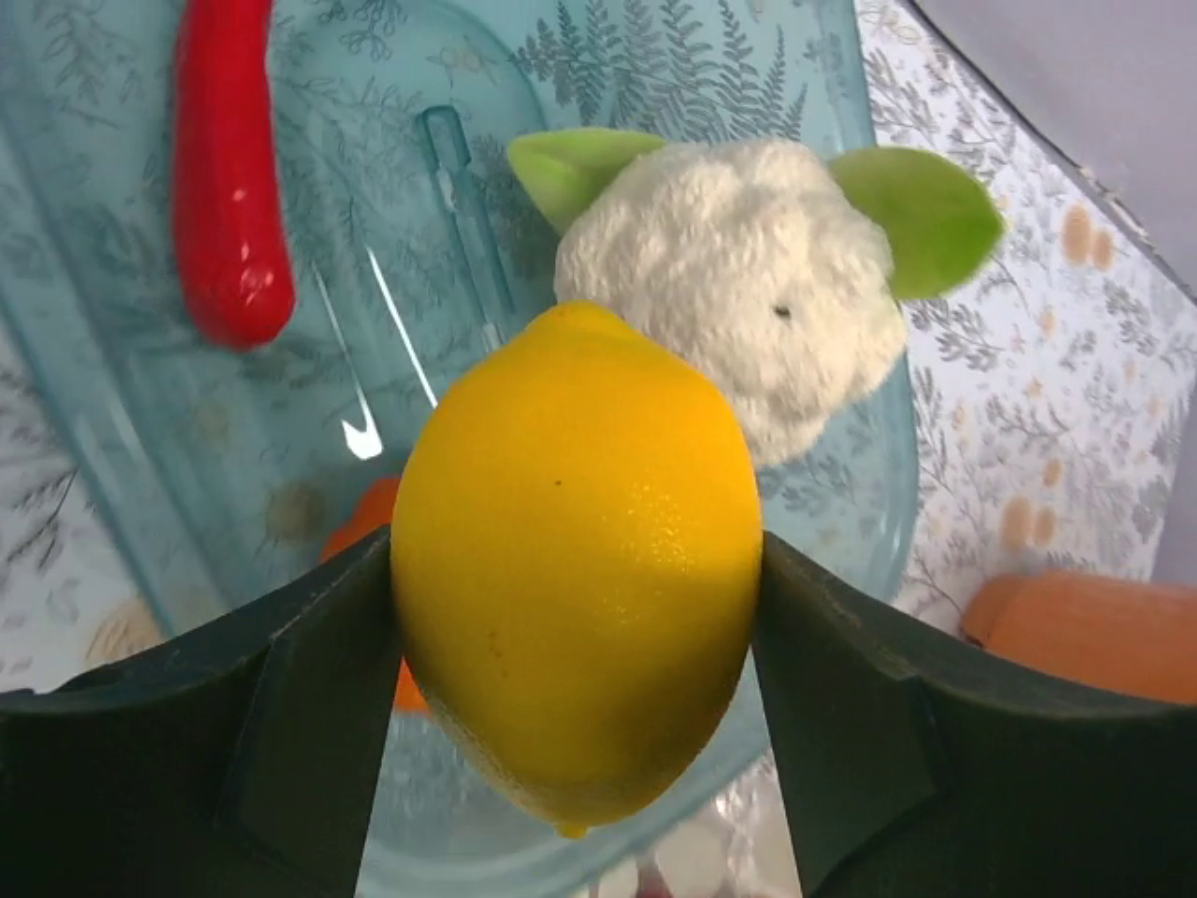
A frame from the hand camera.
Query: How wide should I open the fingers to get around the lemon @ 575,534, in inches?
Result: 2.6 inches
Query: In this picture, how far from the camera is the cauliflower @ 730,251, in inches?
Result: 8.4 inches
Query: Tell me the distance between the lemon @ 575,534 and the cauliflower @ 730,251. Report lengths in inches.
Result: 5.1 inches
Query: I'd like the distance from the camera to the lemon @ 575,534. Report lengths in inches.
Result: 4.4 inches
